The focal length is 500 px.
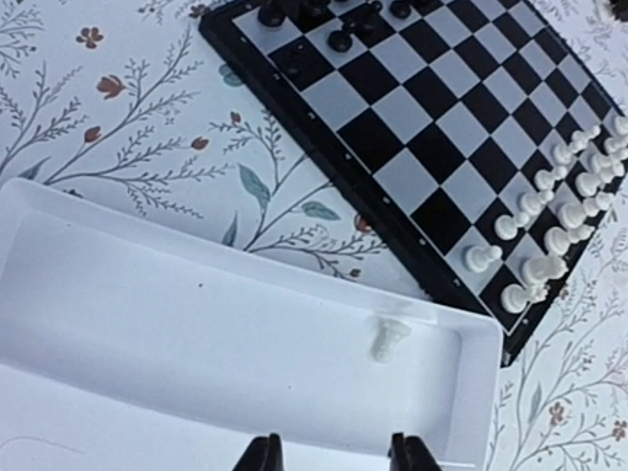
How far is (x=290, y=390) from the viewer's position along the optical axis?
246 millimetres

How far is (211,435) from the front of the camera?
0.228 meters

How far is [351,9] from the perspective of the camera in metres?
0.312

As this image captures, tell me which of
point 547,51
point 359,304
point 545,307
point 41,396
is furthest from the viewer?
point 547,51

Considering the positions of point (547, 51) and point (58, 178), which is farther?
point (547, 51)

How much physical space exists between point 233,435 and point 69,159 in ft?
0.549

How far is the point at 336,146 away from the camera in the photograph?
279mm

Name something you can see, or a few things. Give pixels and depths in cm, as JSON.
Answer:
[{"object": "tray", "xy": [137, 301], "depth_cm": 23.5}]

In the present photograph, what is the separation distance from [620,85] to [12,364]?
1.821 feet

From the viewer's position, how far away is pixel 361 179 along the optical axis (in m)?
0.278

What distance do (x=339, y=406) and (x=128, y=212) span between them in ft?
0.490

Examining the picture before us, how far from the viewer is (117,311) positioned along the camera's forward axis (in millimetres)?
231

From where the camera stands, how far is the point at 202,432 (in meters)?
0.227

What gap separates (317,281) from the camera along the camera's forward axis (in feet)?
0.815

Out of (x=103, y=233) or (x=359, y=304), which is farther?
(x=359, y=304)

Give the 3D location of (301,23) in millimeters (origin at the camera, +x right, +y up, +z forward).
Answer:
(-9, 134, 295)

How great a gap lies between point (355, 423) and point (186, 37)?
9.77 inches

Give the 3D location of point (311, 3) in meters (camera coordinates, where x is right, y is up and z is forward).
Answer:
(-0.002, 0.148, 0.293)
